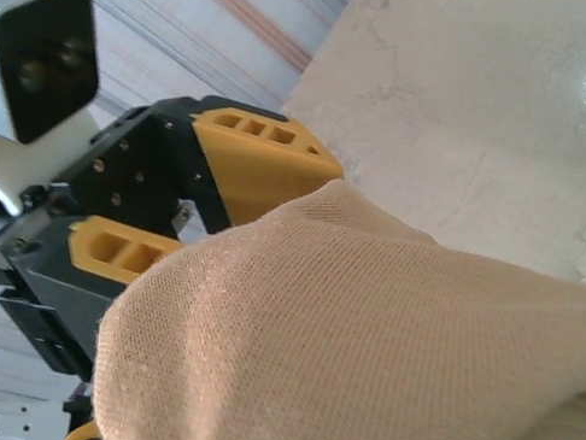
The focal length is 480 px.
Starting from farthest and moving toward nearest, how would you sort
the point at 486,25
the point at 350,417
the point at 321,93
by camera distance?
the point at 321,93 → the point at 486,25 → the point at 350,417

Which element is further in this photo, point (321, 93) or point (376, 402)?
point (321, 93)

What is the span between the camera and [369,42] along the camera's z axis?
63.0 centimetres

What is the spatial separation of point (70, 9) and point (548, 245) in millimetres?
346

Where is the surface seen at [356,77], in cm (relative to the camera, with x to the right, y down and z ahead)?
(8.1, -18.4, 61.6)

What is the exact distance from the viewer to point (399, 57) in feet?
1.875

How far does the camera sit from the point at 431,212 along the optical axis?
446 mm

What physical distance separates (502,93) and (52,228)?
0.422m

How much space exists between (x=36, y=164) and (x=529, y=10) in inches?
18.65

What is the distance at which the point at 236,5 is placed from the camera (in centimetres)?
69.7

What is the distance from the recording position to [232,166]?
19.3 centimetres

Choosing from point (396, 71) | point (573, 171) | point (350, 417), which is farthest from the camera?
point (396, 71)

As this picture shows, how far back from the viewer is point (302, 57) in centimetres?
77.8

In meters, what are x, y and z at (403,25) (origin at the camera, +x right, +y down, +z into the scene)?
(0.136, -0.241, 0.592)

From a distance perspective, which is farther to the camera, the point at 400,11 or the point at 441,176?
the point at 400,11

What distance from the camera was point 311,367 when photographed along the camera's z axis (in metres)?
0.063

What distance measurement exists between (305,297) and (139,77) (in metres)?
0.675

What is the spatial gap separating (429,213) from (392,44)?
0.258 m

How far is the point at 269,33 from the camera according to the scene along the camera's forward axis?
73.7 centimetres

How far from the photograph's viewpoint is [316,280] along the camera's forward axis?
2.89 inches

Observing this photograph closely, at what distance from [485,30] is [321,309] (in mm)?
509

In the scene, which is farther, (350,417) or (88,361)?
(88,361)

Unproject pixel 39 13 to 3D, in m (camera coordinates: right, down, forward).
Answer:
(-0.073, -0.059, 0.130)
